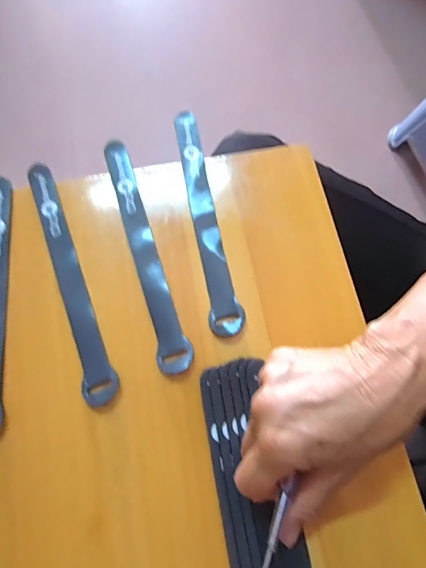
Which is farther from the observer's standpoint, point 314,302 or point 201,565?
point 314,302

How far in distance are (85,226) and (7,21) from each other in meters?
1.201

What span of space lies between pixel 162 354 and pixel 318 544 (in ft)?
0.527

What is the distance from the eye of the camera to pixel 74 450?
262mm

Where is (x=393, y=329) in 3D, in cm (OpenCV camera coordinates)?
(10.8, 2.7, 23.0)

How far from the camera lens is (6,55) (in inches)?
45.02

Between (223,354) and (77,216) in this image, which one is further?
(77,216)

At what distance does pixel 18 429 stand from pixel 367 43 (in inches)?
50.00

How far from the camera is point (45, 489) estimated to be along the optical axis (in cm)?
25.3

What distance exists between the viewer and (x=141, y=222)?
312 mm

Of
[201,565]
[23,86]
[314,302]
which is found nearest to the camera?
[201,565]

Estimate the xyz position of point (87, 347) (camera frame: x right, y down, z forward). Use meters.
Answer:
(-0.092, 0.047, 0.281)

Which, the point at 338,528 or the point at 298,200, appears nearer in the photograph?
the point at 338,528

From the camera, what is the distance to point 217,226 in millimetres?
314

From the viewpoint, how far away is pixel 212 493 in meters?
0.258

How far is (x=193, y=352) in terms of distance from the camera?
0.279 m

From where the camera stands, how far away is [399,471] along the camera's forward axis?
265 mm

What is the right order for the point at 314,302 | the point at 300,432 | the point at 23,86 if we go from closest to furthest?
the point at 300,432, the point at 314,302, the point at 23,86

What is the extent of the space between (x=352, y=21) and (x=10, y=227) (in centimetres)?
117.8

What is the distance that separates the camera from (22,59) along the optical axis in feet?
3.817

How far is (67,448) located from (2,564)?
0.075m

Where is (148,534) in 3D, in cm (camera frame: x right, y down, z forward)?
(-4.2, 16.3, 25.0)

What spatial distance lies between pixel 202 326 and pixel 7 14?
131.6 centimetres
